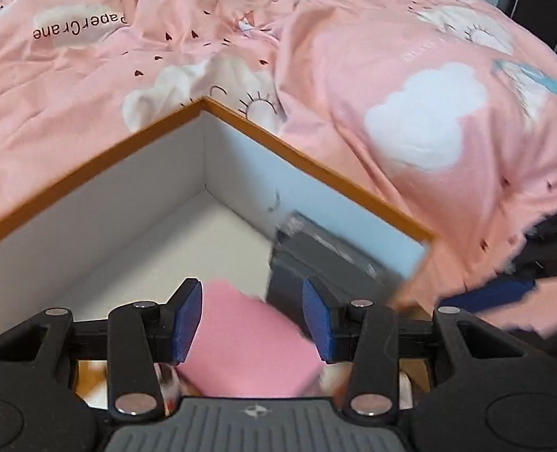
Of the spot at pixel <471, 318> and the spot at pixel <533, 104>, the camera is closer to the spot at pixel <471, 318>.
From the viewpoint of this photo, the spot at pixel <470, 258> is 370mm away.
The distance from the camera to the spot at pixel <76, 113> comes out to 398mm.
